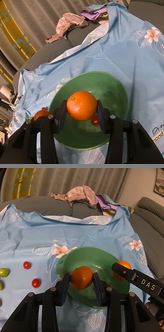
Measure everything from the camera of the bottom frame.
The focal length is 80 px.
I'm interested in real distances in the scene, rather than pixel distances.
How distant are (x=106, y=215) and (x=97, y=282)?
606 mm

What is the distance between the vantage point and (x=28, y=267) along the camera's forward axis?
8.42 inches

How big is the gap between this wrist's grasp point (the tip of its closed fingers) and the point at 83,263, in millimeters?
155

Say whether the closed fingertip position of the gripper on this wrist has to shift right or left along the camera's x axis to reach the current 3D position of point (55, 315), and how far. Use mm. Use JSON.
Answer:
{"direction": "left", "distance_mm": 22}

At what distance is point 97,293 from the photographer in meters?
0.077

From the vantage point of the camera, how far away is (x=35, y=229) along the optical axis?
1.352ft

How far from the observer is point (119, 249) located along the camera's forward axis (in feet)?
1.572

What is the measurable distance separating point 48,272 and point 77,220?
40.6 centimetres

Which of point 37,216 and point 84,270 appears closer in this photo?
point 84,270

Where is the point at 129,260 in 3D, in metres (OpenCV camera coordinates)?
(0.308, 0.065, 0.430)

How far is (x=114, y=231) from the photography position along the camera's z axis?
60.4 centimetres

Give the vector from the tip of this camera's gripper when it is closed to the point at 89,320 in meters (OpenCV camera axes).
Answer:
(0.020, 0.143, 0.015)

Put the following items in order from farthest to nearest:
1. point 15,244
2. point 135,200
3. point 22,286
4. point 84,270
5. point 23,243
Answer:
1. point 135,200
2. point 23,243
3. point 15,244
4. point 22,286
5. point 84,270

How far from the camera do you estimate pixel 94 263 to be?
11.61 inches

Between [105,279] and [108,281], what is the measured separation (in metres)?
0.015

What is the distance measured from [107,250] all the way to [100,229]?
0.191 meters

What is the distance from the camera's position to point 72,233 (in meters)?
0.456

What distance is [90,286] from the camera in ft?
0.752

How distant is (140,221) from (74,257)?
808 millimetres

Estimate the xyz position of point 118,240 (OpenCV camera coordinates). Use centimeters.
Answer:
(28.8, -7.8, 56.6)

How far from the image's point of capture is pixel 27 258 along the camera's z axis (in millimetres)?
238

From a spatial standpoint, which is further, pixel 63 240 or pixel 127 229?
pixel 127 229

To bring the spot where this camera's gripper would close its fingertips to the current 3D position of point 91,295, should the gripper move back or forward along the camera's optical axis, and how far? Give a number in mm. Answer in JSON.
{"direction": "forward", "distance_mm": 75}

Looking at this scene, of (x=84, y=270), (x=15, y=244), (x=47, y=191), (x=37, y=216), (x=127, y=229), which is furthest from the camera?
(x=47, y=191)

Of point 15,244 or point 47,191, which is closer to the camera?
point 15,244

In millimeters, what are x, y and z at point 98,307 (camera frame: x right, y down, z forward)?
(33, 110, 119)

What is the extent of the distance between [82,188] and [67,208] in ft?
0.728
